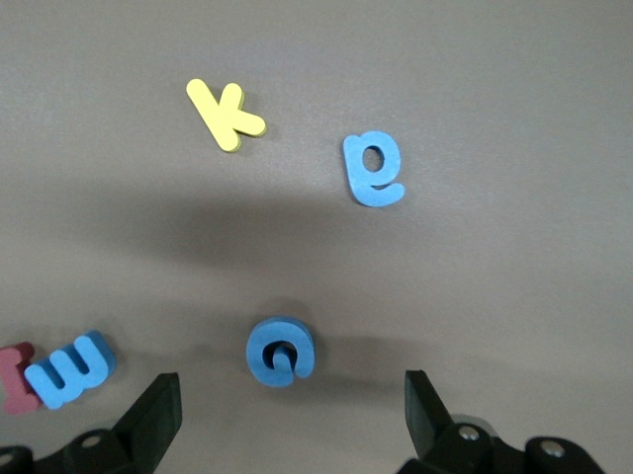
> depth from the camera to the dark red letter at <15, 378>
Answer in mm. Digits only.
177
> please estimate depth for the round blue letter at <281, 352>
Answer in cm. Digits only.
17.8
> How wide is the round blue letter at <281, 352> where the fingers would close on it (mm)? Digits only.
32
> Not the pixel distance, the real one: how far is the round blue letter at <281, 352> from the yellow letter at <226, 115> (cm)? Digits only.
10.9
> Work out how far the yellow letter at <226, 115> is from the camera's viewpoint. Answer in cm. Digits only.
16.3
